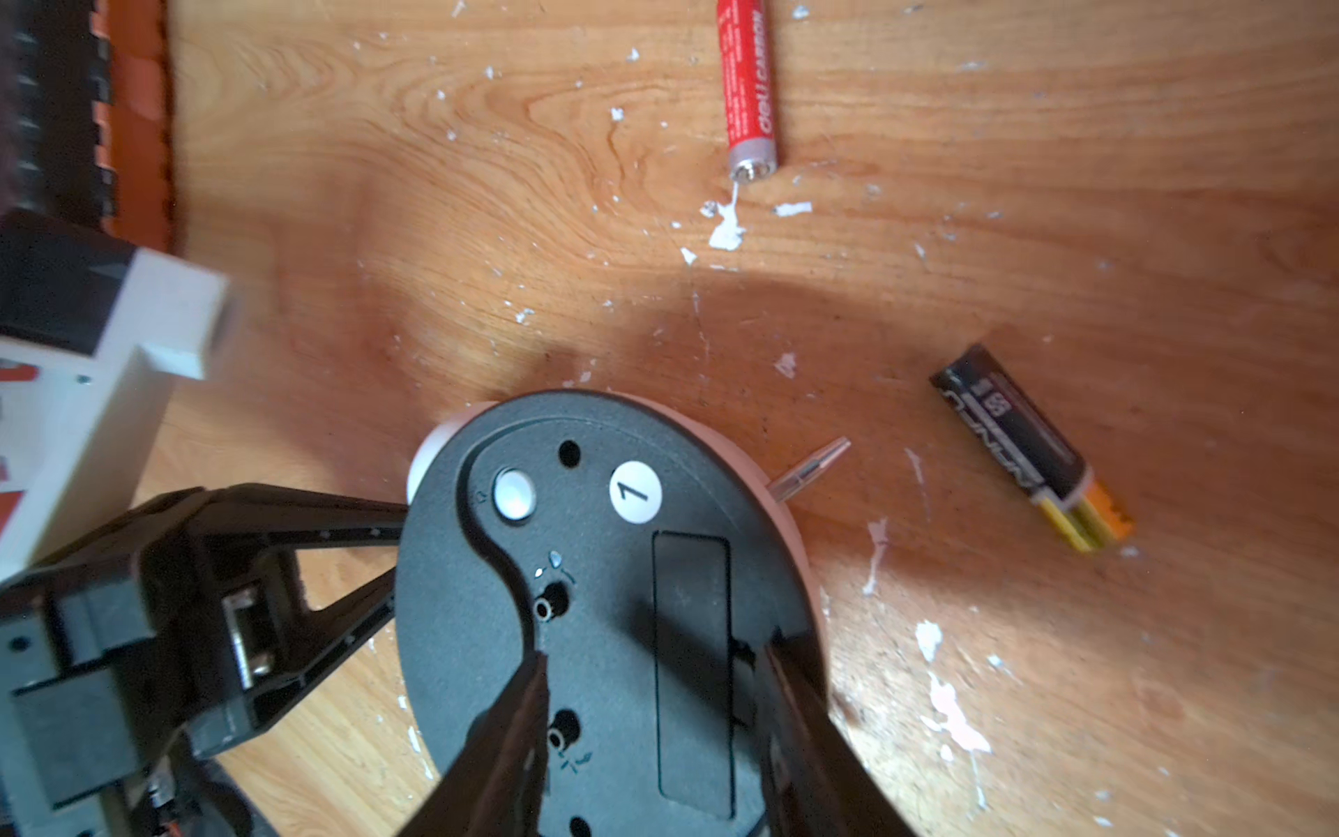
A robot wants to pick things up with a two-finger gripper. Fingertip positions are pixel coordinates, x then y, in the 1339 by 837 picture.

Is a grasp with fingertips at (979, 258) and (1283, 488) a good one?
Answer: No

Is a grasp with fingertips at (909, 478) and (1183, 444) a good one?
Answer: Yes

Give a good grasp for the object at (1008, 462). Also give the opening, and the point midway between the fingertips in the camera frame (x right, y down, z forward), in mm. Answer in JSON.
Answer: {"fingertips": [[951, 485], [1094, 393]], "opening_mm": 36, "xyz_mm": [90, 8, 116]}

